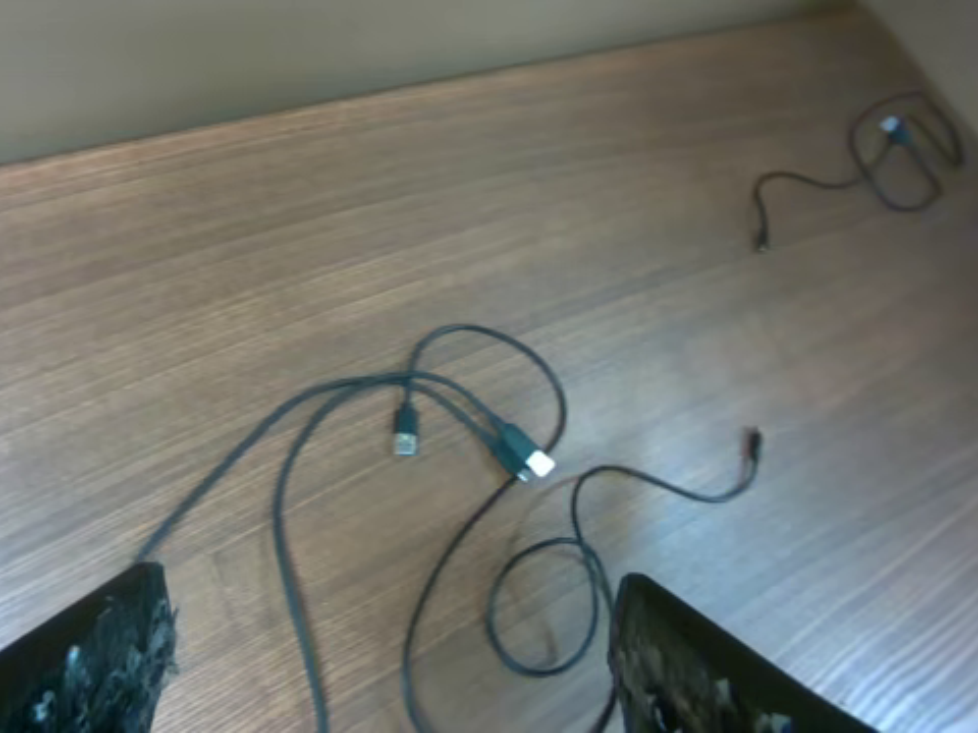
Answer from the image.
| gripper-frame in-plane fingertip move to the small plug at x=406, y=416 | 0.4 cm right, 14.4 cm down. |
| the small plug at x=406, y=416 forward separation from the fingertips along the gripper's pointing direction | 30.1 cm. |
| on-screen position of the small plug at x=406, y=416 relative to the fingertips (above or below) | Above. |
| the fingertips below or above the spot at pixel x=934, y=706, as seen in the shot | Above. |
